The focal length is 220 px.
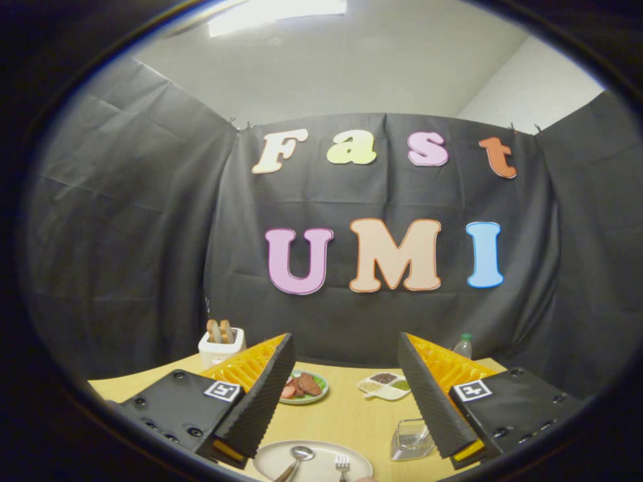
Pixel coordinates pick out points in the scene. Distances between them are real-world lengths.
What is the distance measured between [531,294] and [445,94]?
5.207 feet

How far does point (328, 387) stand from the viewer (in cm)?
34.4

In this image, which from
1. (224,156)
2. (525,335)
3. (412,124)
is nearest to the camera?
(525,335)

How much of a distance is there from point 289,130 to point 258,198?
12.72 inches

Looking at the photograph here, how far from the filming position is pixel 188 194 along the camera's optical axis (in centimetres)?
66.4

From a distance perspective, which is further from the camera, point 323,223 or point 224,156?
point 224,156

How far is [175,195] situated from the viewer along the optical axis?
0.62m

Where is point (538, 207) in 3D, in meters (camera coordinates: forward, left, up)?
(0.451, -0.704, 0.142)

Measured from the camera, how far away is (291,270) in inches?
24.20

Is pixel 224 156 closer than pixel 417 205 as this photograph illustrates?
No

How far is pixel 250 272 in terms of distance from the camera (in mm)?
644

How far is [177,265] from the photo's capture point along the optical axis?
0.62 m

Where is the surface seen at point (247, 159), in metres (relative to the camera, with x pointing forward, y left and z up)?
(0.731, 0.282, 0.342)

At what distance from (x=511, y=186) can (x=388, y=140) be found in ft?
1.48

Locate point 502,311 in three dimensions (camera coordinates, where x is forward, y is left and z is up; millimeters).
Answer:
(446, -519, -236)

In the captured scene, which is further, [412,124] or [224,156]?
[224,156]

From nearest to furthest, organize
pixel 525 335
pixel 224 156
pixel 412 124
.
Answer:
pixel 525 335 → pixel 412 124 → pixel 224 156

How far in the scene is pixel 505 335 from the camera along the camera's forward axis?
0.43 m

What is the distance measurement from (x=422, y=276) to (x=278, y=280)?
39.7cm

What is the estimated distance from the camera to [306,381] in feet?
1.19

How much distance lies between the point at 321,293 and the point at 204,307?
441 mm

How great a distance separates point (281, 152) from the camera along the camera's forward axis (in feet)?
2.30

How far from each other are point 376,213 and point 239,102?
5.341ft
